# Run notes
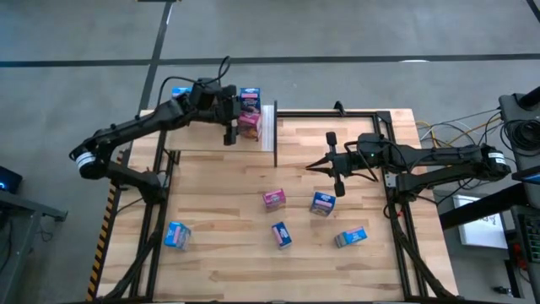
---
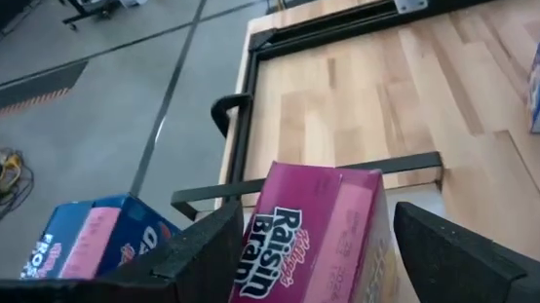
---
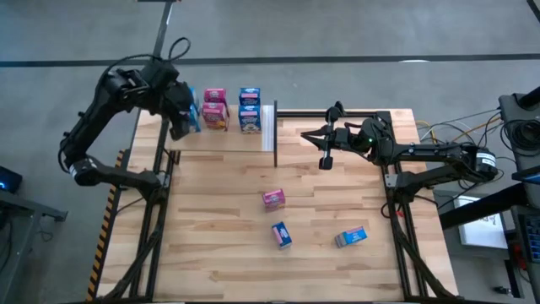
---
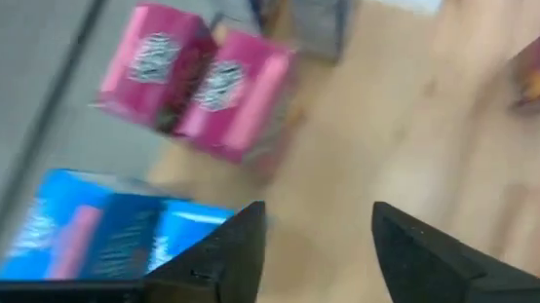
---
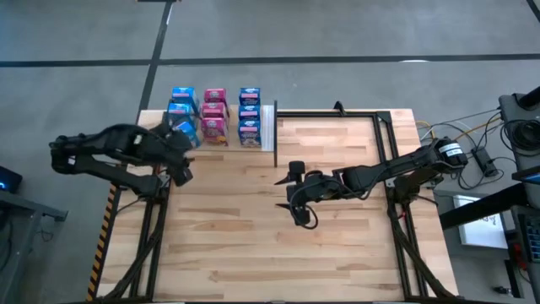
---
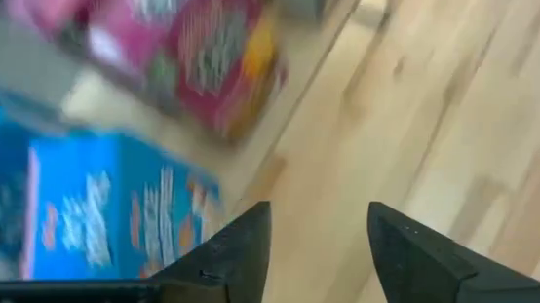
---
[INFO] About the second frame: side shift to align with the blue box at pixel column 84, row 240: Left 92 millimeters
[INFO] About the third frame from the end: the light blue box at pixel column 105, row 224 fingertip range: 134 millimeters
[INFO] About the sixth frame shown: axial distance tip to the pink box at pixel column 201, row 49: 70 millimeters
